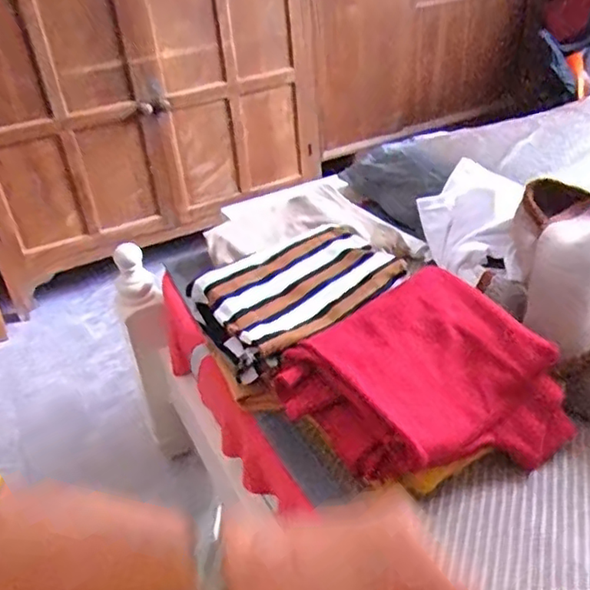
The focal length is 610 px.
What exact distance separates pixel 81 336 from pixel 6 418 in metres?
0.27

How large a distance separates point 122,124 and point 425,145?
707mm

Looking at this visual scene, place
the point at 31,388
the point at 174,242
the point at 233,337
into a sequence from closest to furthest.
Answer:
the point at 233,337, the point at 31,388, the point at 174,242

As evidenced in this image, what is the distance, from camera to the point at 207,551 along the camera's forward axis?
0.28m

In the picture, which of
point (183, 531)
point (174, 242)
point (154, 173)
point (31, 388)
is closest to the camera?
point (183, 531)

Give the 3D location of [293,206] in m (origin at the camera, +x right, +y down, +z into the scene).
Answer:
(-0.003, -0.153, 1.046)

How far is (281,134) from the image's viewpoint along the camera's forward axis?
5.640ft

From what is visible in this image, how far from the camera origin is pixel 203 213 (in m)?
1.72

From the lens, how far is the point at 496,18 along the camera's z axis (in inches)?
70.90

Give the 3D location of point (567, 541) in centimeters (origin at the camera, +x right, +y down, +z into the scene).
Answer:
(25.6, 23.2, 57.2)

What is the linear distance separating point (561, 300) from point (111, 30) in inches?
41.29

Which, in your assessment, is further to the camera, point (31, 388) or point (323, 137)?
point (323, 137)

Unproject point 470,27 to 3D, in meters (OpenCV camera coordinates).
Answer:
(0.519, -0.792, 1.798)

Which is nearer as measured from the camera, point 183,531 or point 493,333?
point 183,531

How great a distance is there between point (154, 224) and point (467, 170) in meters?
0.96

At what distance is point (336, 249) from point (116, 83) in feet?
3.02

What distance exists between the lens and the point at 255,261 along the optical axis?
2.584 ft

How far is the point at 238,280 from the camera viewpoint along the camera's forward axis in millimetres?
753

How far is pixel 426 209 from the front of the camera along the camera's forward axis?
95.3cm

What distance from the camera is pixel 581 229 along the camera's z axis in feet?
2.36

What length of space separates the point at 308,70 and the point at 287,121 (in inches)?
6.07

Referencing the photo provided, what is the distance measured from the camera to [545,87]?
1.84 metres

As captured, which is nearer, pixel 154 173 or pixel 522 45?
pixel 154 173
